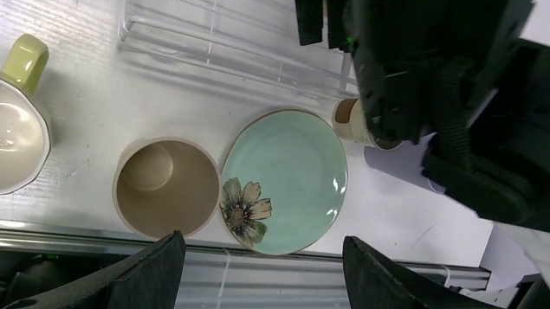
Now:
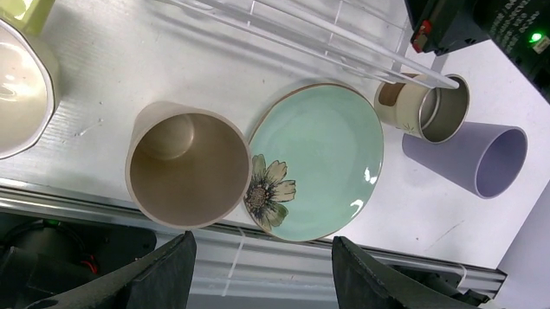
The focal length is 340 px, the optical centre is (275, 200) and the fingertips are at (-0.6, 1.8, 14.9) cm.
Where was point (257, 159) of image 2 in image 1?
[232, 182]
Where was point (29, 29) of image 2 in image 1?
[26, 89]
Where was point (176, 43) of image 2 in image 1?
[150, 86]
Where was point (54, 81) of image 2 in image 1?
[49, 128]
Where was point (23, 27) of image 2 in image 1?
[22, 87]
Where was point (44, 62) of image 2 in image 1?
[41, 112]
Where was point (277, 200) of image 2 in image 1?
[256, 218]
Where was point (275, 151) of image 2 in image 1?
[247, 174]
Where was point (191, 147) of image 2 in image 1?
[171, 177]
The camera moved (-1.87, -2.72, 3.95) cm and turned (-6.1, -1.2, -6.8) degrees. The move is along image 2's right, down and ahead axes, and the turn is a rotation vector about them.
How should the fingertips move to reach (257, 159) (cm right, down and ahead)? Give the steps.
Match in image 1: (232, 182)
Lens distortion: small
Corrected for the turn = (232, 182) rotated by (6.1, 1.2, 6.8) degrees = (243, 141)
Shift in y = 141 - 159 = -18 px
Pixels from centre = 141 - 200 = -59 px
Depth = (focal length * move down - pixels from centre * move ahead) / shift = (340 * (-2.72) - (-59) * 3.95) / (-18) = (-924.8 - (-233.05)) / (-18) = -691.75 / (-18) = 38.4 cm
Right of the camera = (x - centre x) * depth / focal length = (257 - 275) * 38.4 / 340 = -2.0 cm
Down from the camera = (y - centre y) * depth / focal length = (159 - 200) * 38.4 / 340 = -4.6 cm
Offset = (right, down, depth) - fingertips = (-2.0, -4.6, 38.4) - (-0.6, 1.8, 14.9) = (-1.4, -6.4, 23.5) cm
Between the fingers? no
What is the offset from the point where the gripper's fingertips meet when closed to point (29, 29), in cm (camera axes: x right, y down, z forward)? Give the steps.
Match in image 1: (26, 89)
Lens distortion: small
Corrected for the turn = (26, 89) rotated by (6.1, 1.2, 6.8) degrees = (43, 20)
Shift in x = 43 - 29 = 14 px
Pixels from centre = 43 - 275 = -232 px
Depth = (focal length * move right - pixels from centre * move ahead) / shift = (340 * (-1.87) - (-232) * 3.95) / 14 = (-635.8 - (-916.4)) / 14 = 280.6 / 14 = 20.0 cm
Right of the camera: about -14.7 cm
Down from the camera: about -10.2 cm
Offset = (right, down, depth) - fingertips = (-14.7, -10.2, 20.0) - (-0.6, 1.8, 14.9) = (-14.1, -12.0, 5.1) cm
Between the fingers? no
